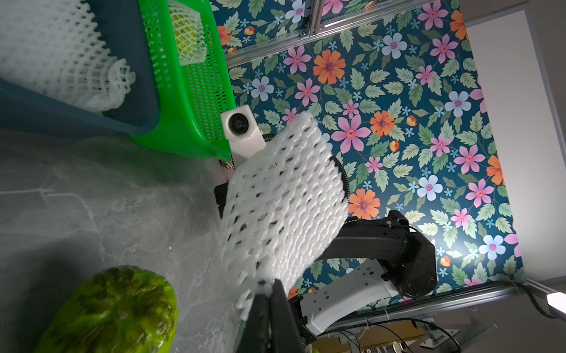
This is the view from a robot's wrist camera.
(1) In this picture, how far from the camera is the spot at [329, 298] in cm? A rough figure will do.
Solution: That's 42cm.
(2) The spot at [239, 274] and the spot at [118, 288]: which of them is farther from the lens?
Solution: The spot at [118, 288] is further away.
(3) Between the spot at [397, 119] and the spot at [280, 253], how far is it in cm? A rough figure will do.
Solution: roughly 83cm
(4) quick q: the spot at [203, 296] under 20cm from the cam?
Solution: No
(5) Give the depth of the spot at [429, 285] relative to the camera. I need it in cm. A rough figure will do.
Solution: The camera is 36cm from the spot at [429, 285].
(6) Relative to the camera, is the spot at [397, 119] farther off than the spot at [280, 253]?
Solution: Yes
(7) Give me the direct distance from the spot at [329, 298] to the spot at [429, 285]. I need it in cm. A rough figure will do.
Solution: roughly 18cm
